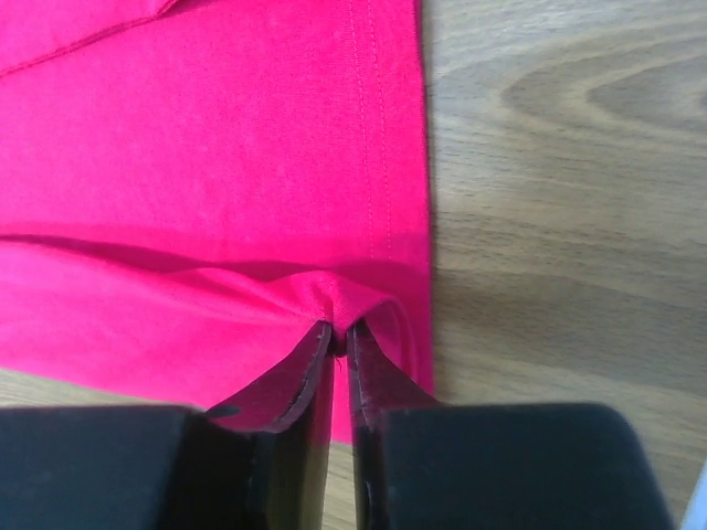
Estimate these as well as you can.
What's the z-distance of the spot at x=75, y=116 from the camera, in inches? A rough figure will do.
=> 8 inches.
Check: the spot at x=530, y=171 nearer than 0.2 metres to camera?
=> Yes.
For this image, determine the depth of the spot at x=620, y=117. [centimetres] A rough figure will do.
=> 12 centimetres.
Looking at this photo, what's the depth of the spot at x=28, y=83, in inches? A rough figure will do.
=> 8 inches.
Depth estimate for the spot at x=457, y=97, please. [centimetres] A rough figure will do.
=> 14 centimetres.
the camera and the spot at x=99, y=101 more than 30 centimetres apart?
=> No.
